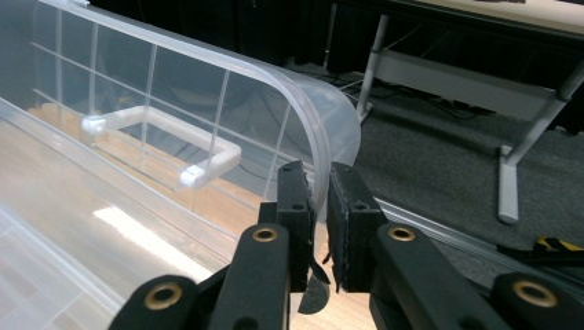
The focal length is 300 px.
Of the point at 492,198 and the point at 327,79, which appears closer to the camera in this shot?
the point at 492,198

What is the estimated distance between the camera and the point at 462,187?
4.405 feet

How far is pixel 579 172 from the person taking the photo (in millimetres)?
1446

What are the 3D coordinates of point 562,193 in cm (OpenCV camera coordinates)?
(122.9, 12.8, 134.7)

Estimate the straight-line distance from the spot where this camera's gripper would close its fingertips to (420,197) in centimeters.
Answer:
131.0

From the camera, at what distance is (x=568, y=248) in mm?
1136

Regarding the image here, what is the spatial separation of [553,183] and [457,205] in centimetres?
53.3

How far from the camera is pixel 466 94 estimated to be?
1.36 m

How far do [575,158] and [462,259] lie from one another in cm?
98.6

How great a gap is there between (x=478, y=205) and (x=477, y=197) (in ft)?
0.15

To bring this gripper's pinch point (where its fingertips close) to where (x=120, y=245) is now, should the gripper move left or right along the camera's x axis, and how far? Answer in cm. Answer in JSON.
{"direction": "left", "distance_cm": 15.4}

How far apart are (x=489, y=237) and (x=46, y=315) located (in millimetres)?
1362

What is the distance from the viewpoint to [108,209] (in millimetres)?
272

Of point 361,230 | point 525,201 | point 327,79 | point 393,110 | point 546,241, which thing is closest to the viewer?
point 361,230

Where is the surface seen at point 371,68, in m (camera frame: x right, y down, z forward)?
(0.382, -0.466, 1.432)

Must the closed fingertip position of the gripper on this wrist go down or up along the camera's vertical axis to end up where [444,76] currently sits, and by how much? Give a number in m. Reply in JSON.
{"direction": "up", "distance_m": 0.409}

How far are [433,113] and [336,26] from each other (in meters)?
0.77

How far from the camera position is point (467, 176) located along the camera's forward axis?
1389 millimetres

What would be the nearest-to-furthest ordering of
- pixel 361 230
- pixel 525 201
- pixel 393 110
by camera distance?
pixel 361 230, pixel 525 201, pixel 393 110

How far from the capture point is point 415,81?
143.0cm

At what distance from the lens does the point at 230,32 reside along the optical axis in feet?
4.39

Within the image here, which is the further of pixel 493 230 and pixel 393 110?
pixel 393 110

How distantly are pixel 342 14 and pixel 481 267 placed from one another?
57.30 inches

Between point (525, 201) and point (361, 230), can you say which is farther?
point (525, 201)

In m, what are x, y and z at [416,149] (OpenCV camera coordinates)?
(0.632, -0.080, 1.508)

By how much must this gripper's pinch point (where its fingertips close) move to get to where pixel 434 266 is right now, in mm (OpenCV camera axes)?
(20, 14, -52)

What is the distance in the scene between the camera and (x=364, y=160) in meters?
1.43
